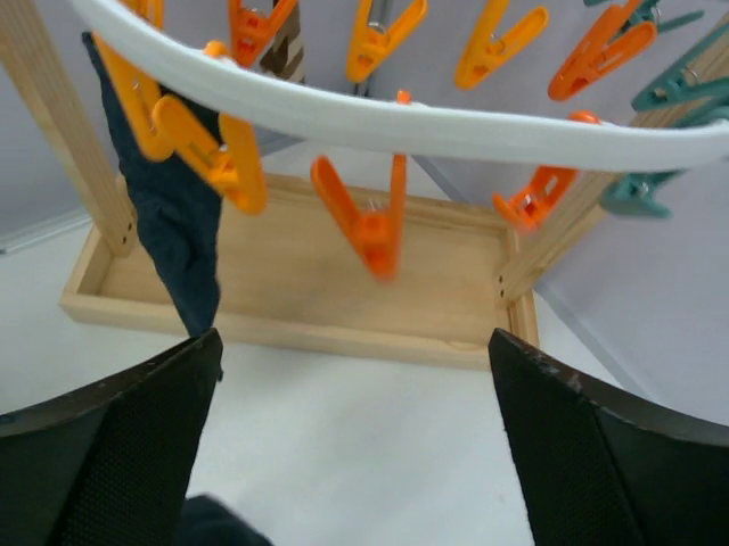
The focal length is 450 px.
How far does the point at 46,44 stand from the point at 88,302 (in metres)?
0.26

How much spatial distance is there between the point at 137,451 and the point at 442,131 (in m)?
0.13

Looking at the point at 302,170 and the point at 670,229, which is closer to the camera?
the point at 670,229

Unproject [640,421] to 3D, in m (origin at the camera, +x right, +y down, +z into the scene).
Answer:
(0.048, 0.025, 0.077)

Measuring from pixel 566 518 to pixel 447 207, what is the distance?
22.98 inches

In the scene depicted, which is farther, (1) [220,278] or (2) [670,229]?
(1) [220,278]

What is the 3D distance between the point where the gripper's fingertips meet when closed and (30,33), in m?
0.38

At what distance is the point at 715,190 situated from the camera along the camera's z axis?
446 mm

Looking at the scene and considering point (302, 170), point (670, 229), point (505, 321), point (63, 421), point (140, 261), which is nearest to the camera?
point (63, 421)

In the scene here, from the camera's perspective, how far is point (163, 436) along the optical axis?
10.6 centimetres

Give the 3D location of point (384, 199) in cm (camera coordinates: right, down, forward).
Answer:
(2.9, -11.2, 64.5)

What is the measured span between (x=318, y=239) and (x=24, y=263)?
0.38 m

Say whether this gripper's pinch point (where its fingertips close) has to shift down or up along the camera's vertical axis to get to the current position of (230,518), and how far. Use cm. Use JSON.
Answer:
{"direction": "down", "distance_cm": 22.5}

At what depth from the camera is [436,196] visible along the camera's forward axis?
0.73m

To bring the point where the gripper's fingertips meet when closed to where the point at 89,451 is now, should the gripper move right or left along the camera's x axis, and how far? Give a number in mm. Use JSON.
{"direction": "left", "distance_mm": 44}

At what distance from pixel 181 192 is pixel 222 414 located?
352 mm

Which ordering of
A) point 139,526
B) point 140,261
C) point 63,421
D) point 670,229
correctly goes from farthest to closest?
point 140,261 > point 670,229 > point 139,526 > point 63,421

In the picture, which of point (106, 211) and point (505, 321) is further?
point (505, 321)

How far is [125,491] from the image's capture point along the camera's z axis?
0.09 metres

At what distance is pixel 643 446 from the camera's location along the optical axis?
2.74 inches

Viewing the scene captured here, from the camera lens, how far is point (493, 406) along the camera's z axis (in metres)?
0.57

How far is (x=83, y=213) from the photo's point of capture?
621 mm

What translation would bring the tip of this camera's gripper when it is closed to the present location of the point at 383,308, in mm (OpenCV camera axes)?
(29, 23, 454)

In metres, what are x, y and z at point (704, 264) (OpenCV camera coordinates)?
(0.375, -0.014, 0.486)

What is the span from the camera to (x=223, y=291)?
0.58 metres

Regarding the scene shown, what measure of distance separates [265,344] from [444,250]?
0.29 meters

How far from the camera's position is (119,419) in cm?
8.6
